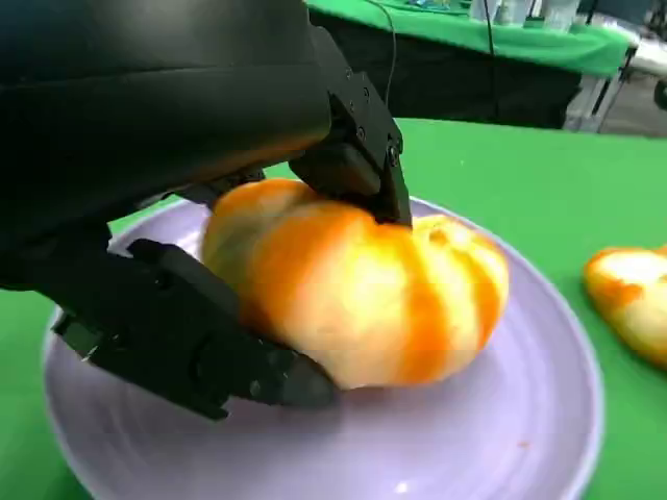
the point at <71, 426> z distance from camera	0.120 metres
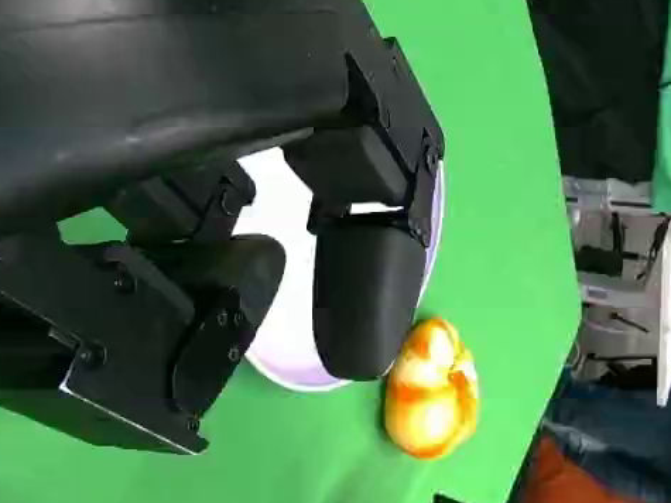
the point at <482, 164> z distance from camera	0.494 metres
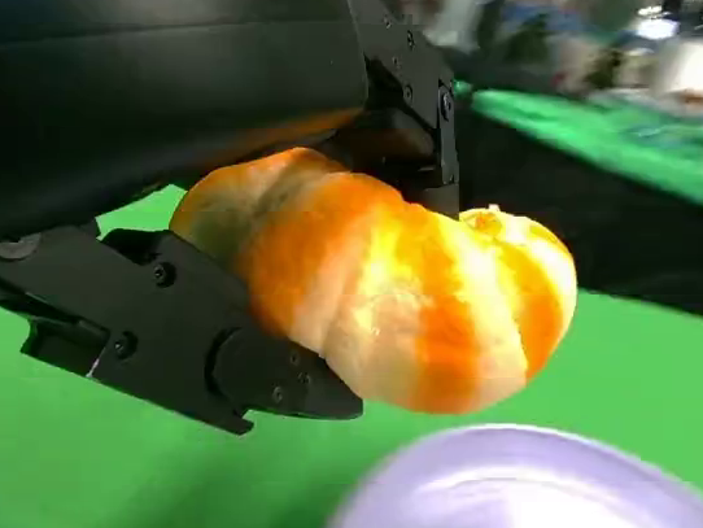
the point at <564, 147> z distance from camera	0.745 metres
